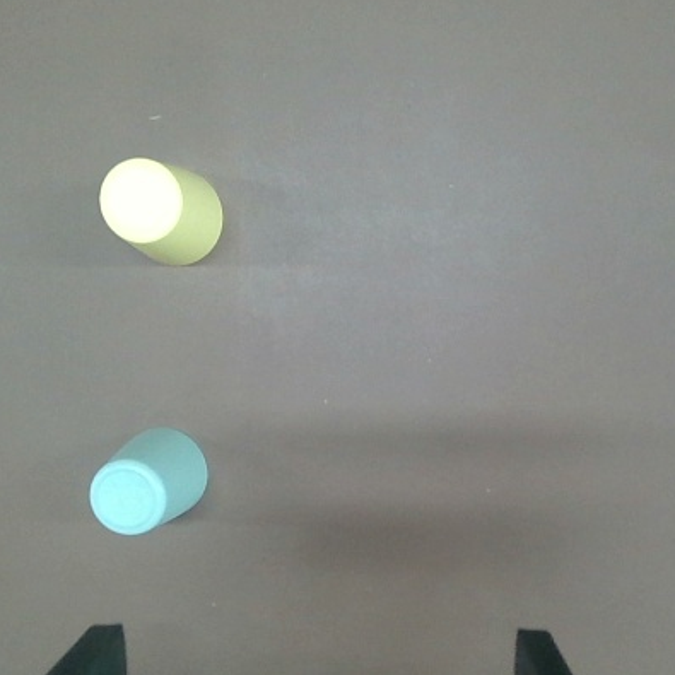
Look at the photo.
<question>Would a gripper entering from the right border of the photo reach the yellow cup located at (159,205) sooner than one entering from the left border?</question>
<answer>no</answer>
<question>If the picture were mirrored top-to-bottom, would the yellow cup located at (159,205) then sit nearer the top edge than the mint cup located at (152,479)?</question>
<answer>no</answer>
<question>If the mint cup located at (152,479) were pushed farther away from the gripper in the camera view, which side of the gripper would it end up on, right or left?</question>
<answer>left</answer>
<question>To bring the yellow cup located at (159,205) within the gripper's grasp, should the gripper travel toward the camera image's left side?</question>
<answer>yes</answer>
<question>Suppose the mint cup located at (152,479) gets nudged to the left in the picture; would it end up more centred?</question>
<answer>no</answer>
